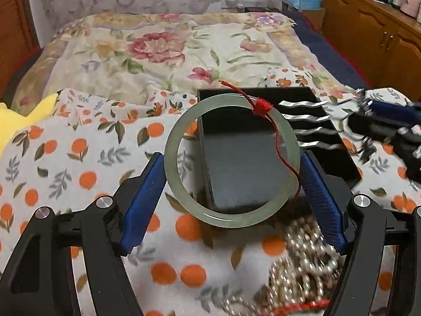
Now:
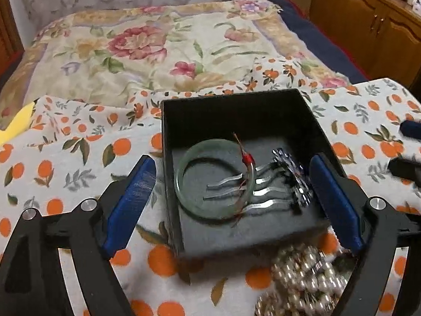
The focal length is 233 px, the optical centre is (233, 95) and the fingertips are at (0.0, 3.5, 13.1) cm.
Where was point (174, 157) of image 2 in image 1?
[202, 141]
